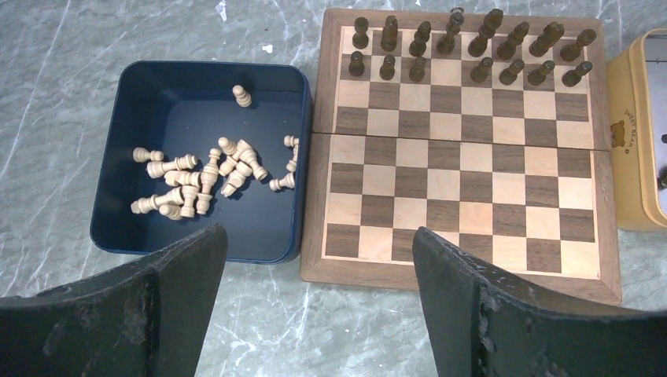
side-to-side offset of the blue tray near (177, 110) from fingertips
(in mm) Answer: Left by 169 millimetres.
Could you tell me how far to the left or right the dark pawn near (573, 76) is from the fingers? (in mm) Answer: Right by 236 millimetres.
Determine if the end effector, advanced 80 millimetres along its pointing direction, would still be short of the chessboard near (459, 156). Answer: Yep.
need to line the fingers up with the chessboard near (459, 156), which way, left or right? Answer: Right.
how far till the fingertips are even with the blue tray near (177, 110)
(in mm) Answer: Approx. 225 millimetres.
